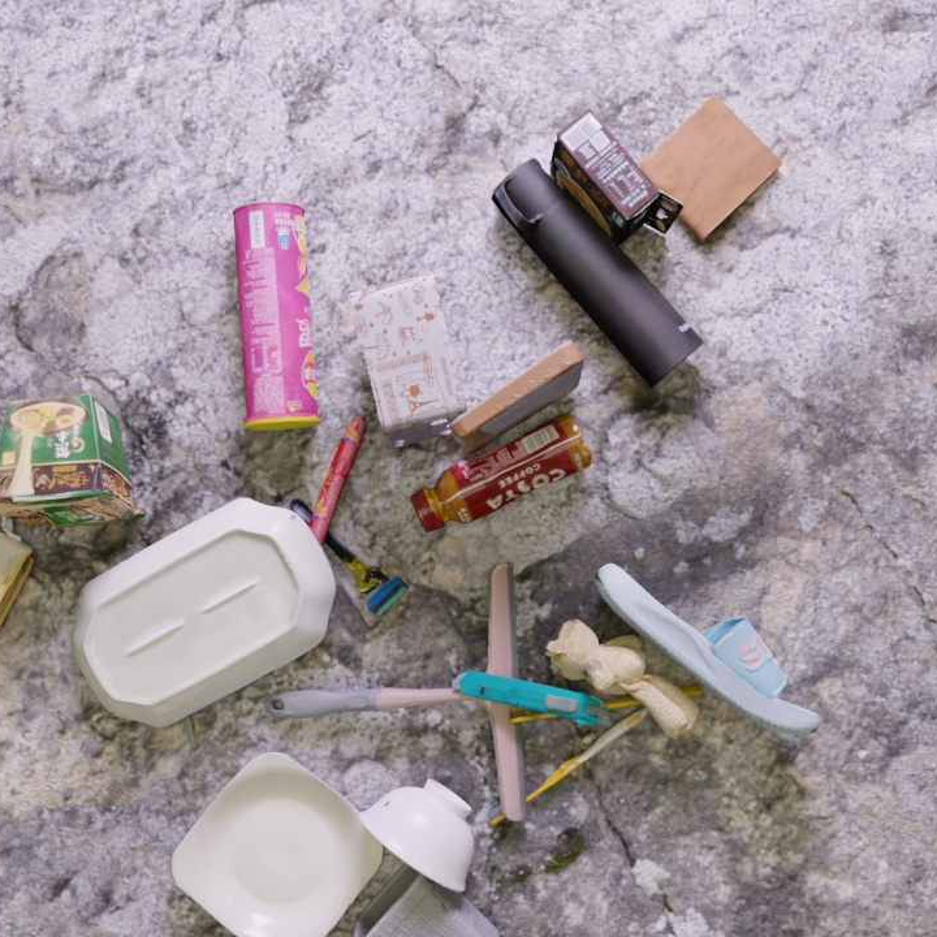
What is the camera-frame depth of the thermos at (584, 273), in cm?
114.4
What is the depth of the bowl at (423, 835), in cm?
110.0
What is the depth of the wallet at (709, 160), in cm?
118.5
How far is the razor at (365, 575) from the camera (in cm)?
115.5
